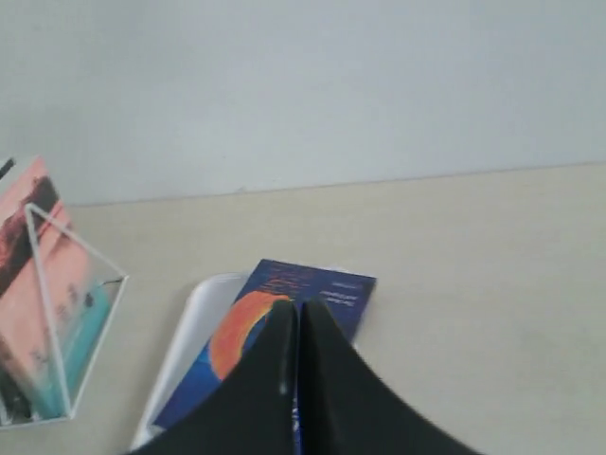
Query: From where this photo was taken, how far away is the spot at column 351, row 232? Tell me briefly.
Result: It's 613 millimetres away.
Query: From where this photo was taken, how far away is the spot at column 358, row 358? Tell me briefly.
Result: It's 88 millimetres away.
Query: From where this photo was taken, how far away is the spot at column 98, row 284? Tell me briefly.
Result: It's 550 millimetres away.
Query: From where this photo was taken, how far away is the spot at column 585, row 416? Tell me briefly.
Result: It's 377 millimetres away.
